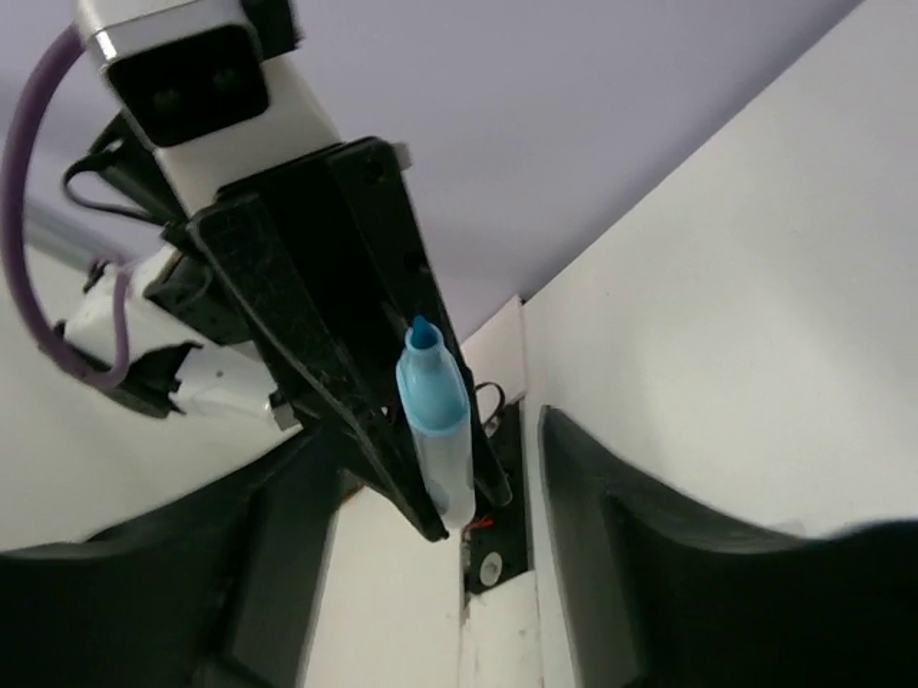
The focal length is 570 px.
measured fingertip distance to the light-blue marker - 1.0 inches
